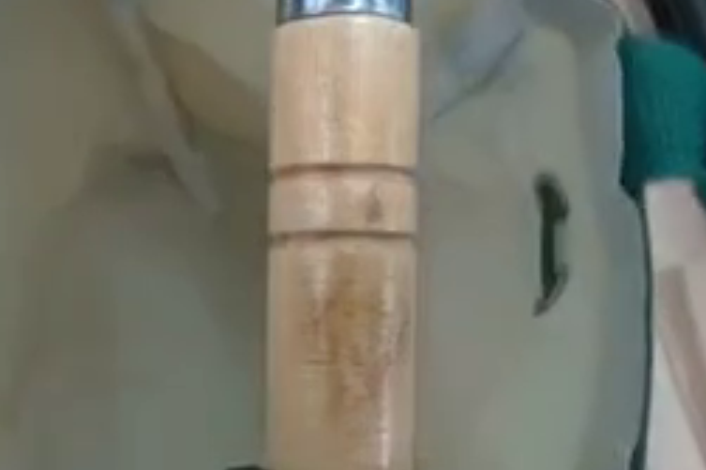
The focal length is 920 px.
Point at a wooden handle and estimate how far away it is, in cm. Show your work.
Location: (344, 57)
Endpoints: (267, 319), (414, 321)
Apparent span = sqrt((414 - 267)^2 + (321 - 319)^2) = 147 px
True span: about 1.6 cm
Depth = focal length * true span / apparent span = 920 * 1.6 / 147 = 10.0 cm
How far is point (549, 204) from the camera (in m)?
0.17
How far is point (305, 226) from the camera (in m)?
0.10
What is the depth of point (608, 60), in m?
0.15
